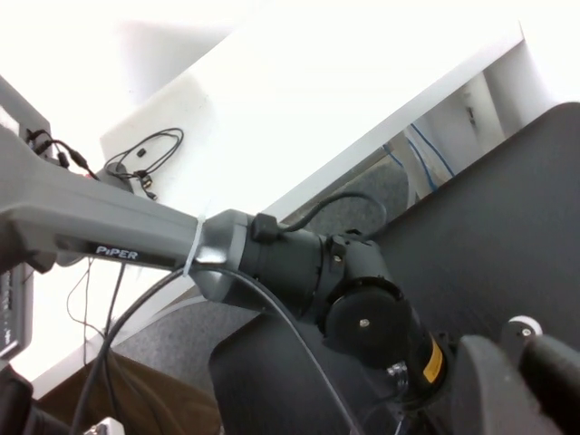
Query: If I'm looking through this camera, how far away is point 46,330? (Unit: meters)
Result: About 0.809 meters
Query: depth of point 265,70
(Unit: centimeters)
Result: About 103.2 centimeters
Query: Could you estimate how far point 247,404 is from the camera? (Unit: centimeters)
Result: About 68.1 centimeters
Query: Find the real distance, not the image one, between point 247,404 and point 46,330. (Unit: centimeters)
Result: About 33.6 centimeters
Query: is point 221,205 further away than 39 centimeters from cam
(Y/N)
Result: Y
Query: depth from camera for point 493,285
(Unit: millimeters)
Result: About 612 millimeters
